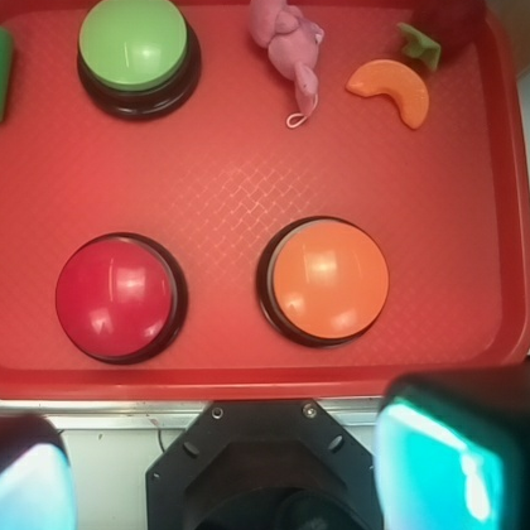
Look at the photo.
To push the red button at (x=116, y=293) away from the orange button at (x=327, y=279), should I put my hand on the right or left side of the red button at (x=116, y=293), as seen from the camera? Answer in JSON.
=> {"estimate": "right"}
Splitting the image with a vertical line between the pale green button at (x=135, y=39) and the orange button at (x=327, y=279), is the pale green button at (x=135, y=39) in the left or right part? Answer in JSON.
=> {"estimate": "left"}
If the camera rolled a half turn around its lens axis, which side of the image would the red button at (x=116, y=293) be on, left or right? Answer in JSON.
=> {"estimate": "right"}
